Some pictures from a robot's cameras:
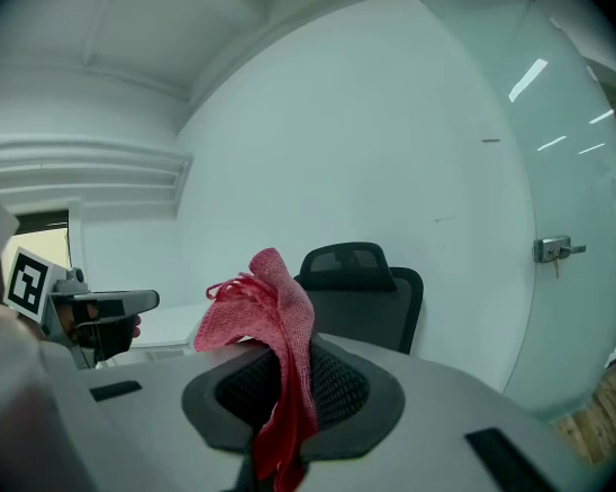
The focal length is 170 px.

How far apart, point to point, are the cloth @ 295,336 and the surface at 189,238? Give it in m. 1.68
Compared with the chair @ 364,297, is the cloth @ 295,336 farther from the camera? Nope
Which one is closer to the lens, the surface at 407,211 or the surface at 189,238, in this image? surface at 407,211
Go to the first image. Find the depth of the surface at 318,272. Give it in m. 0.63
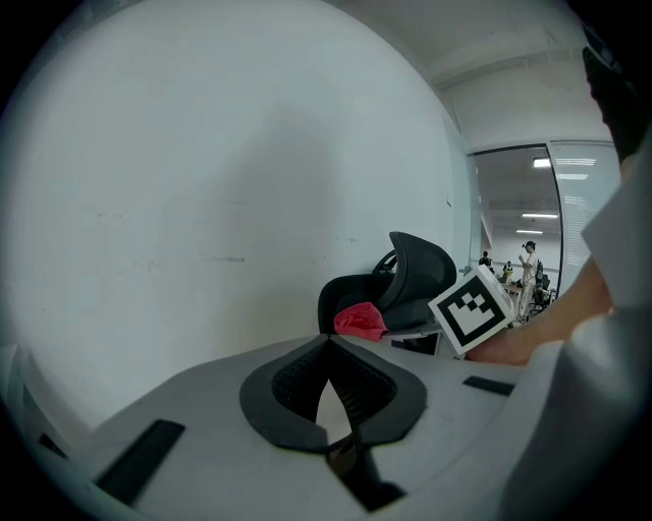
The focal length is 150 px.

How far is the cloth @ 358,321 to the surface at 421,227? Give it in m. 0.53
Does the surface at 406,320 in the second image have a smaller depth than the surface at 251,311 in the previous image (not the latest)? Nope
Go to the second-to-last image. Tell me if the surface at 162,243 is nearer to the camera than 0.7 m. Nope
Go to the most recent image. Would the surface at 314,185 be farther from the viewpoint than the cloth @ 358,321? Yep
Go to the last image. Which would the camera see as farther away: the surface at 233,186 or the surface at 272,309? surface at 272,309
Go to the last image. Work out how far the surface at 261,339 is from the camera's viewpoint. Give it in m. 0.27
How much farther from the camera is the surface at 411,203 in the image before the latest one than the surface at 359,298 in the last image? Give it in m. 0.26
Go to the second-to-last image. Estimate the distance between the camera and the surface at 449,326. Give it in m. 0.52
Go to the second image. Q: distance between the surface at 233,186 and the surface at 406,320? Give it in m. 0.51
